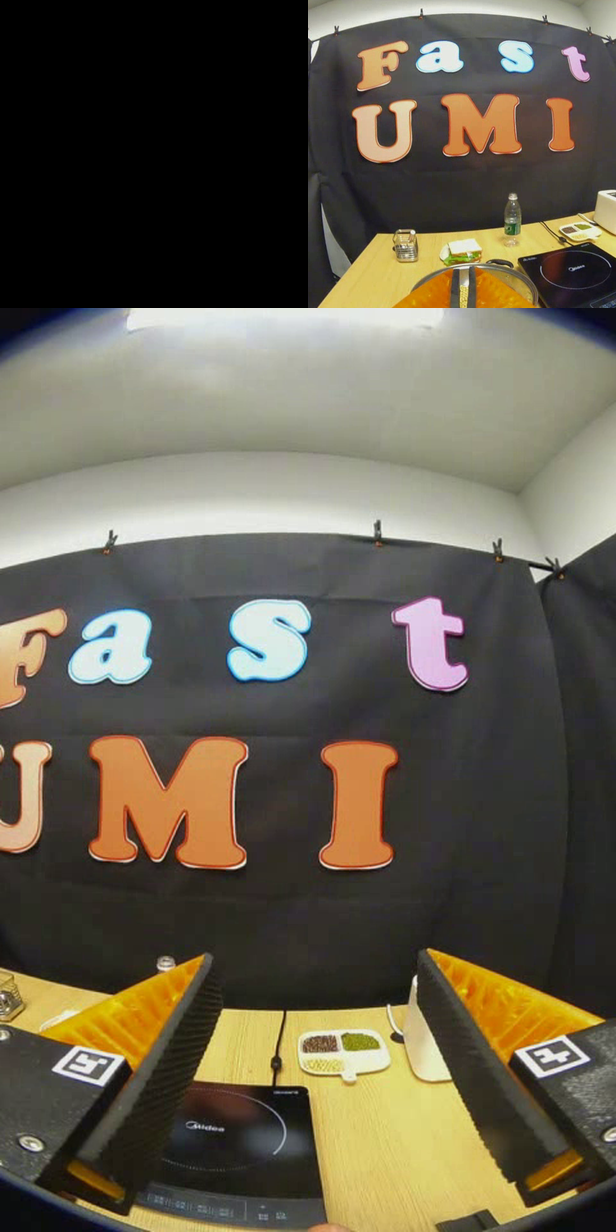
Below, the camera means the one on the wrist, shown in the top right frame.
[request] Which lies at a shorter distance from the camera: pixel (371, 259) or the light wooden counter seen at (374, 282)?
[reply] light wooden counter seen at (374, 282)
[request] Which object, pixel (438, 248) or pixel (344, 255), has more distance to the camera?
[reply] pixel (344, 255)
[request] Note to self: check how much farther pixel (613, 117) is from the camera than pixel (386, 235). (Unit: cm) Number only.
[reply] 13.1
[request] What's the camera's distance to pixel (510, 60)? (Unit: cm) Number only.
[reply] 85.3
